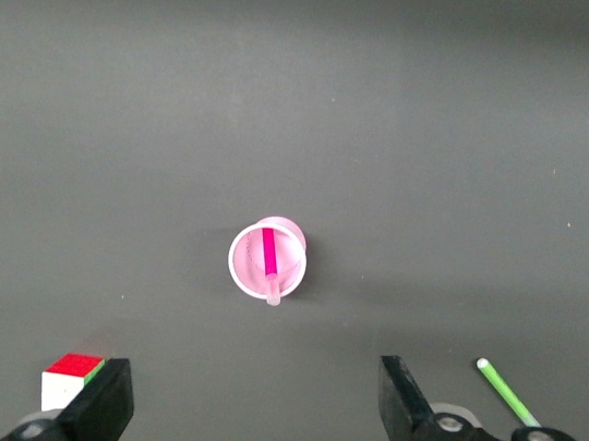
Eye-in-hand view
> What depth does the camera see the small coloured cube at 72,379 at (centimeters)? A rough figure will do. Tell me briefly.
Somewhere near 56 cm.
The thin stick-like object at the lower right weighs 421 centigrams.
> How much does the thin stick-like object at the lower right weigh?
421 centigrams
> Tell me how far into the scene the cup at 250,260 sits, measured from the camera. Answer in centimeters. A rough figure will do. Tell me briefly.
That's 57 cm.
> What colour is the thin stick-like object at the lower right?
It is bright green with a whitish tip.
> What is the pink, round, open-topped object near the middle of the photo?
It is a cup.
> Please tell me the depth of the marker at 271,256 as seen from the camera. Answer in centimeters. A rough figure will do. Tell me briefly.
I'd say 51 cm.
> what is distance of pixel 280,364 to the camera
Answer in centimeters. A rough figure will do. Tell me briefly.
The depth is 60 cm.
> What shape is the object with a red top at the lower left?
It is a cube.
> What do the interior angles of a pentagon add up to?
540 degrees
